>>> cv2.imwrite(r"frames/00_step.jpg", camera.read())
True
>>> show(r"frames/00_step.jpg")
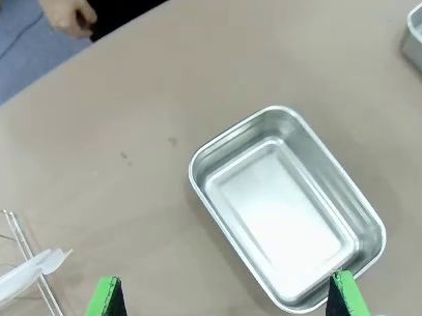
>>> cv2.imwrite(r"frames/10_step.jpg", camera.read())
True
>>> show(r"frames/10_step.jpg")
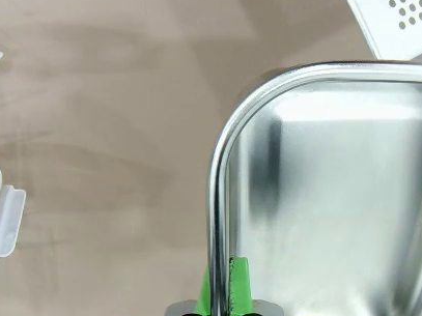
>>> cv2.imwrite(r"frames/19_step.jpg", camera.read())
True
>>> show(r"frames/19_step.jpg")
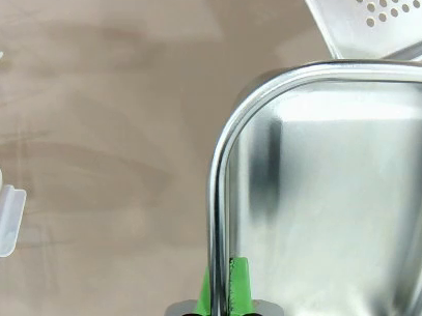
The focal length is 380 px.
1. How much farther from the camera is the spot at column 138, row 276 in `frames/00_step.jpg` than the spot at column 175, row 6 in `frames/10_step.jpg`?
6 cm.
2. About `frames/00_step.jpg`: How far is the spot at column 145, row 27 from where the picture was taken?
Approx. 48 cm.
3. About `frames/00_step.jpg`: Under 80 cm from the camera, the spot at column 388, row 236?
Yep.
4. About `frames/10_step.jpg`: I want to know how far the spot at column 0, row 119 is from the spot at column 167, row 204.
Approx. 19 cm.
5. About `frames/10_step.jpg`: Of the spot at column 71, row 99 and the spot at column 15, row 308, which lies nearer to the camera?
The spot at column 71, row 99.
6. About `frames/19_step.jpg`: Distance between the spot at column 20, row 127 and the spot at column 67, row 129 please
Approx. 5 cm.
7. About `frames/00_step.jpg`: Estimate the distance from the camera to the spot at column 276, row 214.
Approx. 39 cm.
